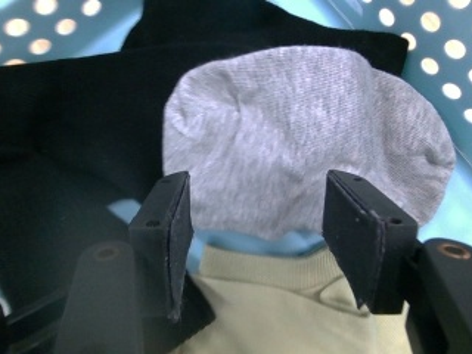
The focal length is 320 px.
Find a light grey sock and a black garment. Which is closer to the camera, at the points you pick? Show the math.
Light grey sock: pixel (285, 114), depth: about 12.4 cm
Black garment: pixel (247, 22), depth: about 15.5 cm
Depths: 12.4 < 15.5
Closer: light grey sock
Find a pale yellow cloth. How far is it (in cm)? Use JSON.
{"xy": [280, 298], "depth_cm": 15.0}
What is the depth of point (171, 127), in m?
0.136
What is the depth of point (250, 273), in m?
0.152
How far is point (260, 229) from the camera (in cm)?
13.4
